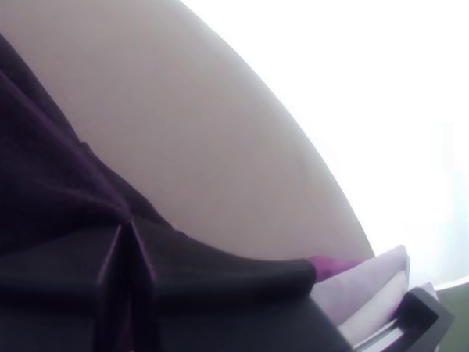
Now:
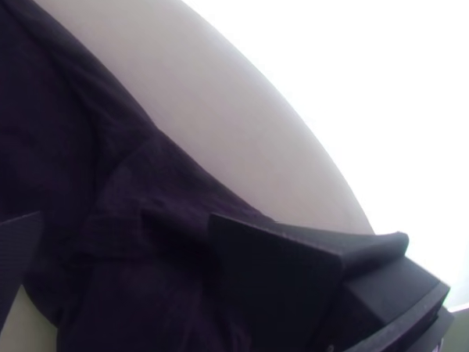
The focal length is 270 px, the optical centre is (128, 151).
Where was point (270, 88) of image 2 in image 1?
[187, 12]
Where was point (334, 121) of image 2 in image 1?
[276, 55]
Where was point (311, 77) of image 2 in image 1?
[248, 12]
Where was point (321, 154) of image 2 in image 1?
[257, 84]
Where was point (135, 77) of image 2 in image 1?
[20, 0]
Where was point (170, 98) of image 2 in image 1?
[54, 15]
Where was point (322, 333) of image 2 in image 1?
on the gripper
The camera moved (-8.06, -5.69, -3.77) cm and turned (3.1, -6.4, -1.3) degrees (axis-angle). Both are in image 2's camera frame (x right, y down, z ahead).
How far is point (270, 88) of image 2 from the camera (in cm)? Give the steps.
Same point in image 1: (187, 12)
Lens distortion: too large to triangulate
Depth ≈ 29.8 cm
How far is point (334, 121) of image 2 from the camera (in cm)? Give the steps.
Same point in image 1: (276, 55)
Lens distortion: too large to triangulate
Depth ≈ 30.6 cm
